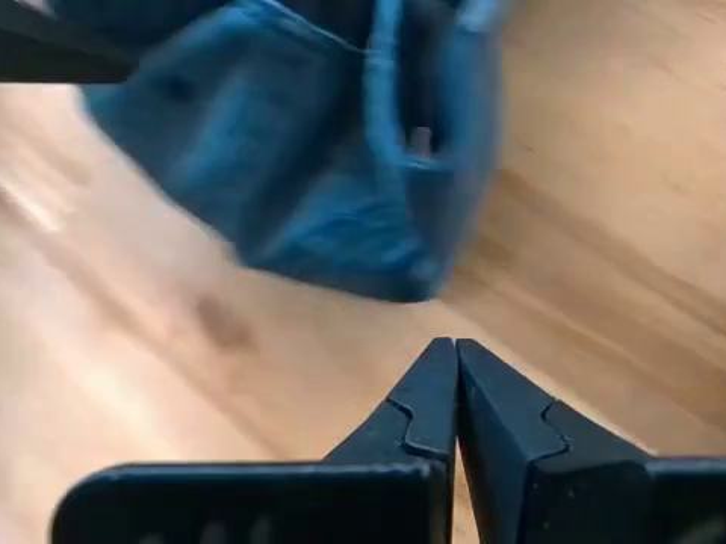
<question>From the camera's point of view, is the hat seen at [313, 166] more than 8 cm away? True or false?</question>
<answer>true</answer>
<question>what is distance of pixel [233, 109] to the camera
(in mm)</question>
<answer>173 mm</answer>
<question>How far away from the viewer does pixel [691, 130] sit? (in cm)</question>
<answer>15.4 cm</answer>
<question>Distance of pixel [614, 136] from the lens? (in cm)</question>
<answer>16.4 cm</answer>
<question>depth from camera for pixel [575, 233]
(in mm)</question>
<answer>167 mm</answer>
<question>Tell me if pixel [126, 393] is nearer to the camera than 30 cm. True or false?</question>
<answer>true</answer>
